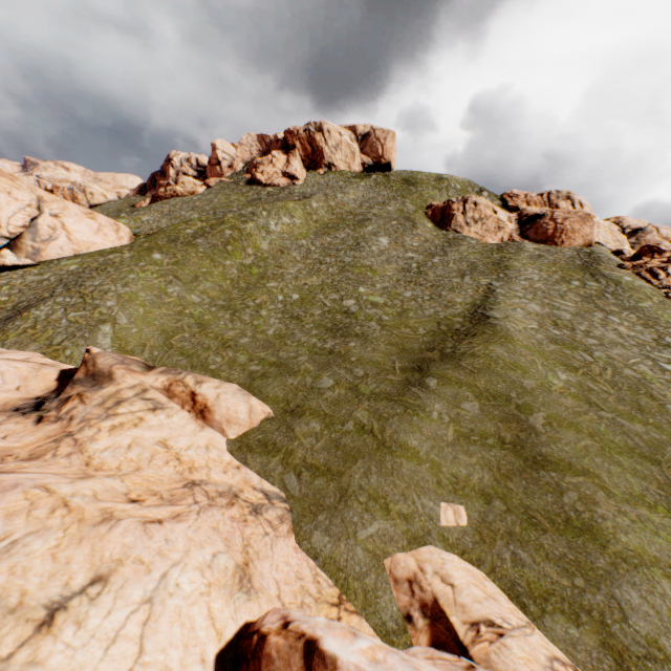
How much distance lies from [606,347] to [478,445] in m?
16.3

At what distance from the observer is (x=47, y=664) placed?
5715 mm

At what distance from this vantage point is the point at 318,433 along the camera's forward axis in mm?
17172

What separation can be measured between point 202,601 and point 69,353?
20.8 m

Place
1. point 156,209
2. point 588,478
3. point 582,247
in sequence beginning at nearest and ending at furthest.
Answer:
point 588,478 → point 582,247 → point 156,209

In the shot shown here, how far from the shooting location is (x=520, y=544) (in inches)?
482

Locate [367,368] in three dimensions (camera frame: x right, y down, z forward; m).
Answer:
(2.17, 2.24, 22.80)

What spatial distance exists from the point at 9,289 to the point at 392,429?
33499mm

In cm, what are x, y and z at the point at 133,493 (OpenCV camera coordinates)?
(-619, 484, 1029)

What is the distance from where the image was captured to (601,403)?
1942 centimetres

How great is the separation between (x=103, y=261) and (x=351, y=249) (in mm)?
27497

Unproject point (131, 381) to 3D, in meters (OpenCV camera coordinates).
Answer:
(-10.87, 2.43, 17.89)

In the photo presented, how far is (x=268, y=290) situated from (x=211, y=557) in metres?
28.3

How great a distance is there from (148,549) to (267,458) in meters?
8.23

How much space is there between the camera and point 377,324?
2892cm

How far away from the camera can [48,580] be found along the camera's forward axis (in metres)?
6.64

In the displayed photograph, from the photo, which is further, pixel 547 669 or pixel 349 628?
pixel 547 669

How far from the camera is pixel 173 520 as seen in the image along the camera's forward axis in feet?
30.1

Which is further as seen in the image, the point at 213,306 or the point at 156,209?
the point at 156,209

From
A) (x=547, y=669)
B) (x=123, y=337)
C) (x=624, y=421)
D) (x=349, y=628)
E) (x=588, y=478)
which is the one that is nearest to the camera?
(x=349, y=628)

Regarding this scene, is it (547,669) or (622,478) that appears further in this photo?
(622,478)

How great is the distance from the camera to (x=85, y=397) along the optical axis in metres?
15.7

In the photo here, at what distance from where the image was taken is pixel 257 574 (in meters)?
9.69
